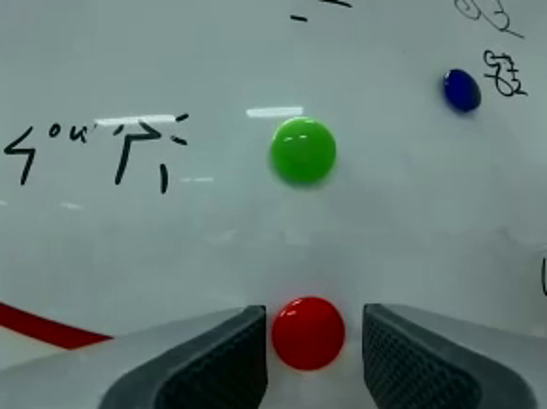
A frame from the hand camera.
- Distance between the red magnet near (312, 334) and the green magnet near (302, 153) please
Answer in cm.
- 7.7 cm
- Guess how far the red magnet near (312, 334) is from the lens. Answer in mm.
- 107 mm
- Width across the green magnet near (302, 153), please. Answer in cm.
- 3.1 cm
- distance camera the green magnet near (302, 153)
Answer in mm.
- 124 mm
